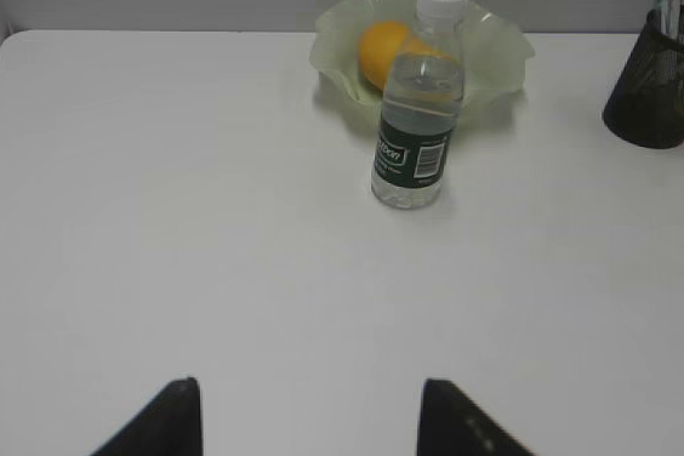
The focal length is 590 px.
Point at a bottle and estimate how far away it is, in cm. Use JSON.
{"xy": [426, 78], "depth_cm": 41.6}
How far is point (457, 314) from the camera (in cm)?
42.7
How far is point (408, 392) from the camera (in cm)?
38.5
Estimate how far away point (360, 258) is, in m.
0.461
